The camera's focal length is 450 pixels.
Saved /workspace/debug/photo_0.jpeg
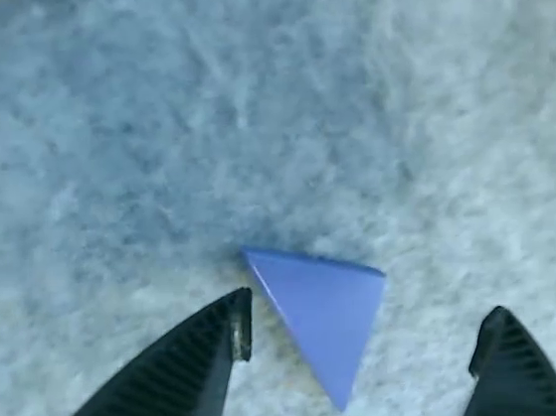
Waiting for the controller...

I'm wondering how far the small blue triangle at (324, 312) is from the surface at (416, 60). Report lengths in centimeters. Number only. 8.4
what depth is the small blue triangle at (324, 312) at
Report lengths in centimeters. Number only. 13.3
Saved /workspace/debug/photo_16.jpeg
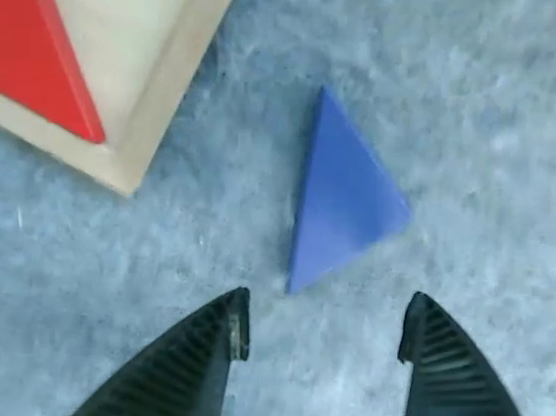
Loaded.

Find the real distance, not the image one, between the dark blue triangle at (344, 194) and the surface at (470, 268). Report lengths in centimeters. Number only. 5.3
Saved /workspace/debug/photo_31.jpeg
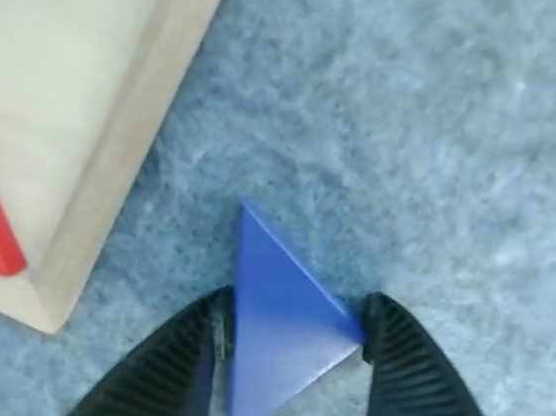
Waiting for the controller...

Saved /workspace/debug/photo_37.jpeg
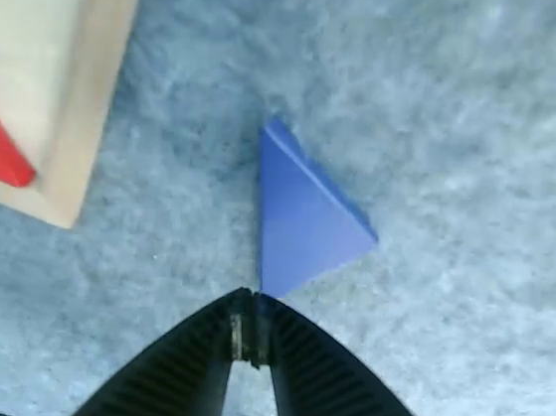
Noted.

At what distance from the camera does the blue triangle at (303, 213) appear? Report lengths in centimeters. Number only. 13.5
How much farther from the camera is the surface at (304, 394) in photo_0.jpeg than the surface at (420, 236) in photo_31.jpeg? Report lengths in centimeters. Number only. 2.9
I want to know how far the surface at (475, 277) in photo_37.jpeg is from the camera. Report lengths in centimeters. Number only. 14.8
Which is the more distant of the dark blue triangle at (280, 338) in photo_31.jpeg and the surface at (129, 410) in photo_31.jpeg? dark blue triangle at (280, 338) in photo_31.jpeg
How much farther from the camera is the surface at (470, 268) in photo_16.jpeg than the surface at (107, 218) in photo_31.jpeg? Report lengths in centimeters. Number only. 3.2
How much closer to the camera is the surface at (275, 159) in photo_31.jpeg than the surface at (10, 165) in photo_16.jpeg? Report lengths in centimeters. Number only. 2.4
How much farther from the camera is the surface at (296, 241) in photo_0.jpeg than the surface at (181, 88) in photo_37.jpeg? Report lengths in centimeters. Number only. 2.0
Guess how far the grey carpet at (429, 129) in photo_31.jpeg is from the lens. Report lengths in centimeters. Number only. 11.7
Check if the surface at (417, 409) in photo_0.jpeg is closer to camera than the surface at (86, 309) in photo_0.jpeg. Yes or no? No
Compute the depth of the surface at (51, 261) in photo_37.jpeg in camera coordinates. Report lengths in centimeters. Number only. 15.7
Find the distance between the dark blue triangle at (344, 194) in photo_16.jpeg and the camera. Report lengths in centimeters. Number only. 13.9
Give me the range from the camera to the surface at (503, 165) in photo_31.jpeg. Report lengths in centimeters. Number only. 11.9
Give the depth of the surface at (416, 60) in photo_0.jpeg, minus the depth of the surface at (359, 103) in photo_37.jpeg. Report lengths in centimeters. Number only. 2.4
